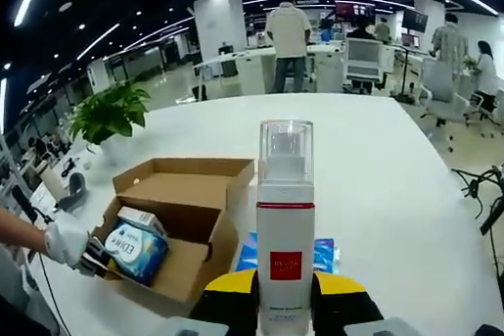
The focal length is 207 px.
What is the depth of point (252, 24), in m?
4.620
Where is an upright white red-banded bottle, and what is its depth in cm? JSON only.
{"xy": [285, 230], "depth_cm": 9.2}
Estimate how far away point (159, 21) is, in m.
3.881
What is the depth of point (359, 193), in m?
0.423
